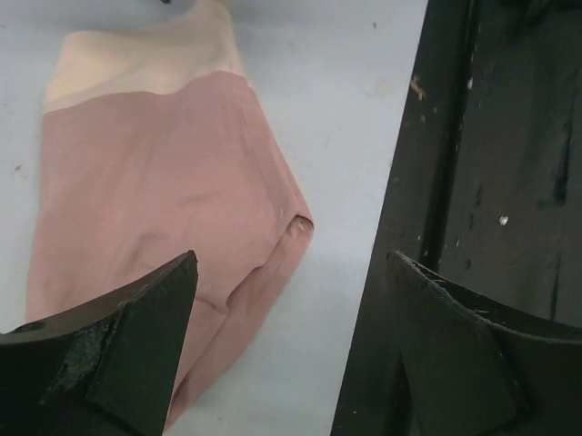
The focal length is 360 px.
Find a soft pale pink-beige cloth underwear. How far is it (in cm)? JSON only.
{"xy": [165, 165], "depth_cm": 23.4}
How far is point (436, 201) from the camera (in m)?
0.21
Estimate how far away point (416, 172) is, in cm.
22.1
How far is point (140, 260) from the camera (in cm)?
21.7
